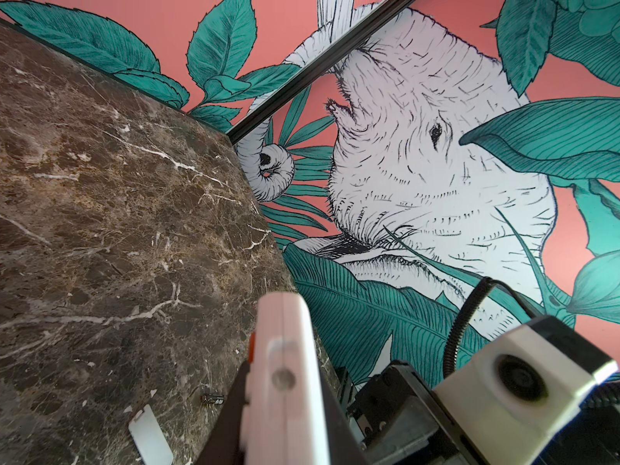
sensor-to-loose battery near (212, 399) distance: 32.0 cm.
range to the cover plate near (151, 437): 24.1 cm.
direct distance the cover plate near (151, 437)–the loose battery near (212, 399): 8.5 cm.
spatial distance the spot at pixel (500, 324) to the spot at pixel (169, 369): 70.0 cm.
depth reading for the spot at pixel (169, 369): 28.9 cm.
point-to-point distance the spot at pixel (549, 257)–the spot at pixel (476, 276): 13.7 cm.
